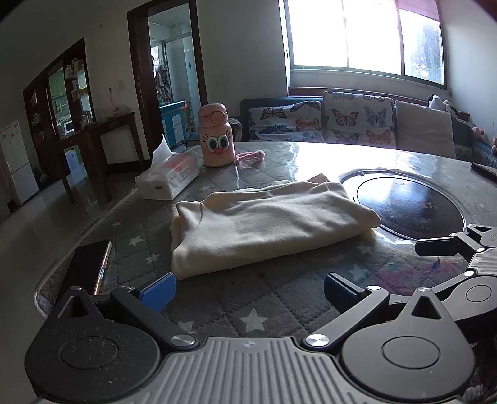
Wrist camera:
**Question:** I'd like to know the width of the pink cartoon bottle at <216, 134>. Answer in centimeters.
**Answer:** Approximately 7.9 centimeters

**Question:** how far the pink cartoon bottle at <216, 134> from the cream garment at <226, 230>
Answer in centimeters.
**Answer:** Approximately 30.8 centimeters

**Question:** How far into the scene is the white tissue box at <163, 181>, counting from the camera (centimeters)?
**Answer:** Approximately 41.3 centimeters

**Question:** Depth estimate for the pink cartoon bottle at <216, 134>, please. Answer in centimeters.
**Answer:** Approximately 51.4 centimeters

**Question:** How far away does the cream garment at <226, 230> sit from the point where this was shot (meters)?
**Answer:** Approximately 0.298 meters

